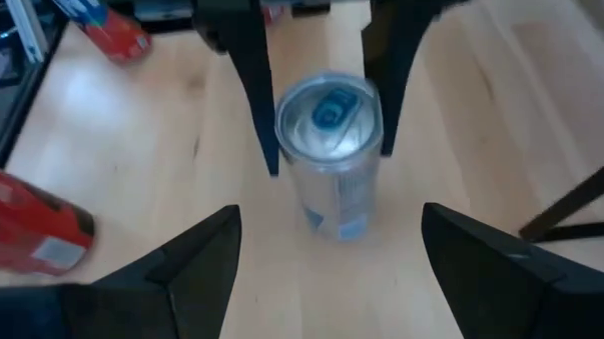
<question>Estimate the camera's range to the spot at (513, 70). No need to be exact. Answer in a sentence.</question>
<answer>In camera coordinates, the spot at (513, 70) has a depth of 31 cm.</answer>
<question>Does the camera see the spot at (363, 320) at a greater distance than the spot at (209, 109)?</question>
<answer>No.</answer>
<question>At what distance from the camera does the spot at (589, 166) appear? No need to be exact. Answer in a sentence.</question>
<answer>The distance from the camera to the spot at (589, 166) is 25 cm.</answer>
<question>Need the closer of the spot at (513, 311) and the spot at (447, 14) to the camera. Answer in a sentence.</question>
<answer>Between the spot at (513, 311) and the spot at (447, 14), the lens is nearest to the spot at (513, 311).</answer>
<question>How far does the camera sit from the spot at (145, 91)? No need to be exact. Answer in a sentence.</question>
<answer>The camera is separated from the spot at (145, 91) by 38 cm.</answer>
